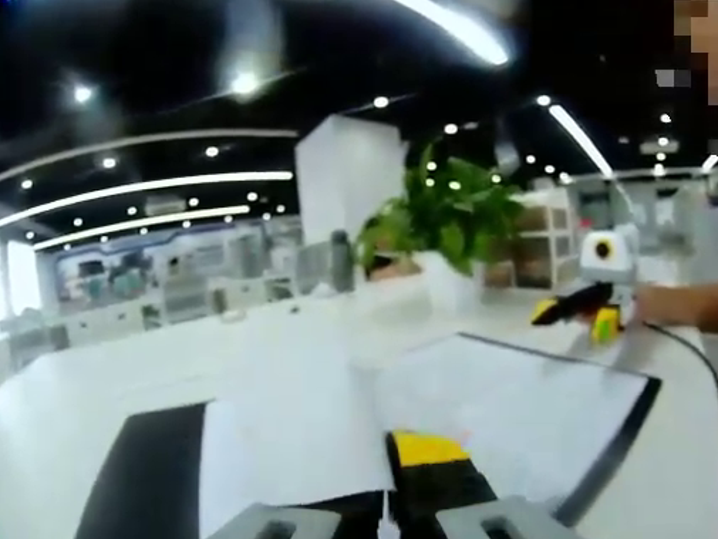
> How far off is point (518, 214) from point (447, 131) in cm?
383.1 cm.
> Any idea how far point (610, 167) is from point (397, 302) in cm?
499.3 cm.
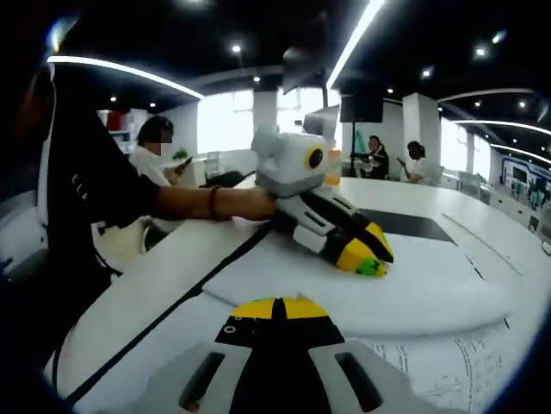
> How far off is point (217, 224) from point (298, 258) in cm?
15.4 cm.
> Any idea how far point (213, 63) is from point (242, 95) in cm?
128.0 cm.
